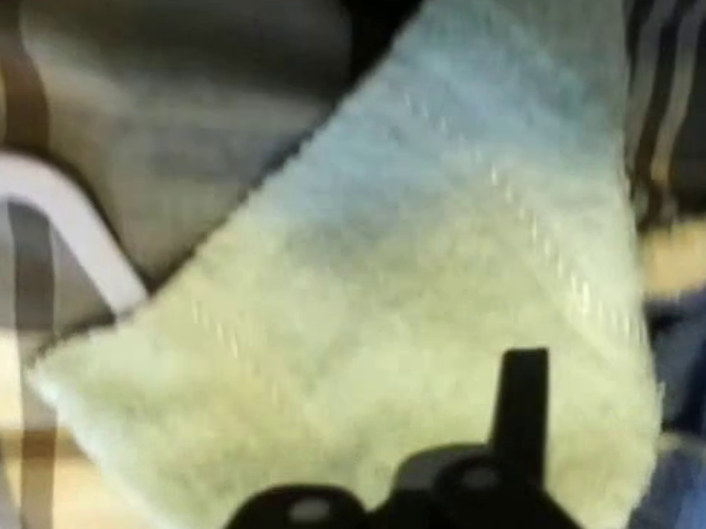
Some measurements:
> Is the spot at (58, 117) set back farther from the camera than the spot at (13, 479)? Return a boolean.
false
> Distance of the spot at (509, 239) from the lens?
27.3 centimeters
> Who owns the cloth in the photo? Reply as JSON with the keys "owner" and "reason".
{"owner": null, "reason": "The photo can't show who owns the cloth."}
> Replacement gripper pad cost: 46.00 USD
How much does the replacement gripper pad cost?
The replacement gripper pad costs 46.00 USD.
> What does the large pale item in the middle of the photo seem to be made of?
It seems to be made of a soft, fuzzy fabric, like terry cloth.
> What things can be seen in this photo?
A pale yellow-green and bluish cloth, a curved white object, striped fabric, some dark blue material and black gripper parts are in view.
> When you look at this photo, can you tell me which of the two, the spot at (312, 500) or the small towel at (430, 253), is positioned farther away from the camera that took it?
the small towel at (430, 253)
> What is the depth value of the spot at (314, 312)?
29.8 centimeters
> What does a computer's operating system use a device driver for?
It uses a device driver to communicate with and control a piece of hardware.
